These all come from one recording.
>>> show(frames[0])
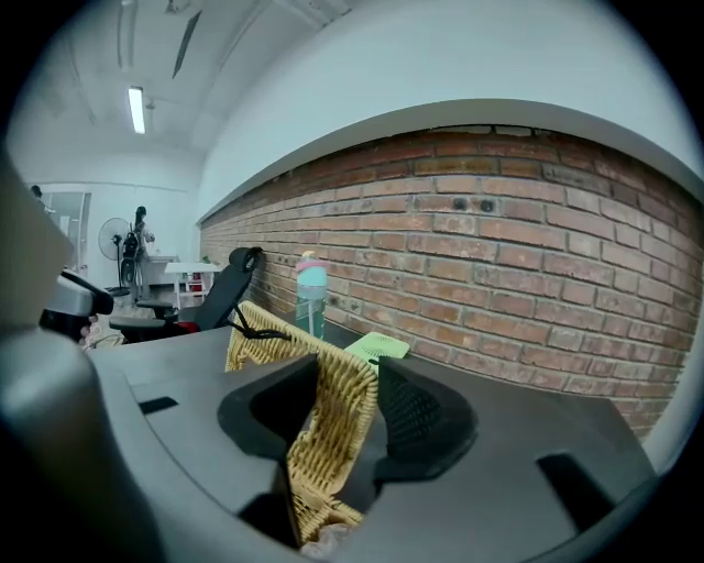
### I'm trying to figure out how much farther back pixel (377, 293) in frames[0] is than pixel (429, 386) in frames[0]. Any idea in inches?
18.5 inches

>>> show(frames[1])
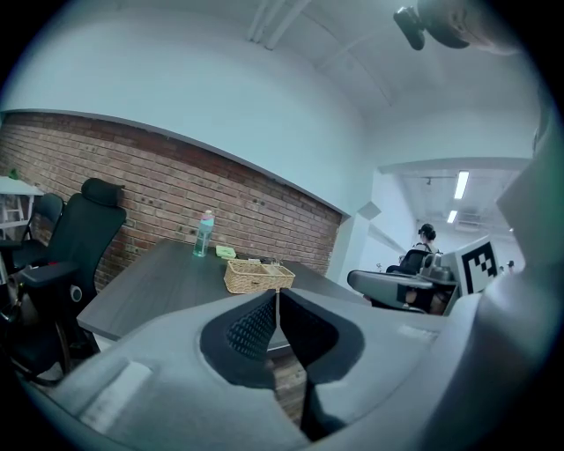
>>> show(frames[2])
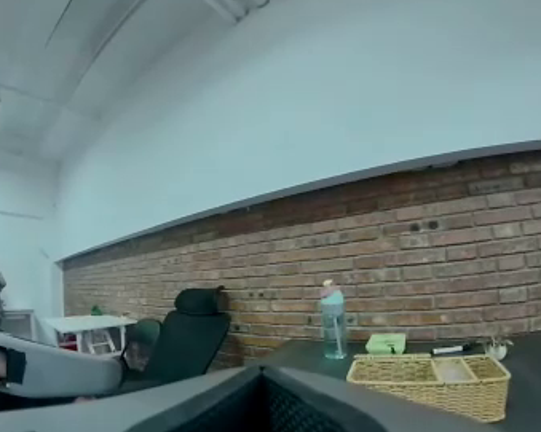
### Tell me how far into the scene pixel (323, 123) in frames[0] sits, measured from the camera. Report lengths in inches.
18.0 inches

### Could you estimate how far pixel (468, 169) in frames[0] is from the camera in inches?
13.7 inches

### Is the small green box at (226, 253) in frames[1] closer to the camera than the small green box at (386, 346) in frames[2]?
No

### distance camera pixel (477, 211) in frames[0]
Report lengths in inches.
13.8 inches

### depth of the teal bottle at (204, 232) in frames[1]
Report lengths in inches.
27.7 inches

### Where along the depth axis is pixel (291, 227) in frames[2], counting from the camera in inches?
45.2 inches

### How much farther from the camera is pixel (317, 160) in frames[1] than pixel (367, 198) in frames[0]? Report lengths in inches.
24.8 inches

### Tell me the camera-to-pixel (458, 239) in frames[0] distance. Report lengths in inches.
15.2 inches

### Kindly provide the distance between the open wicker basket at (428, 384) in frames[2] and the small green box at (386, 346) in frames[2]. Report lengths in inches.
17.1 inches

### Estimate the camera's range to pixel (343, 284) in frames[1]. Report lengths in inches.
59.0 inches

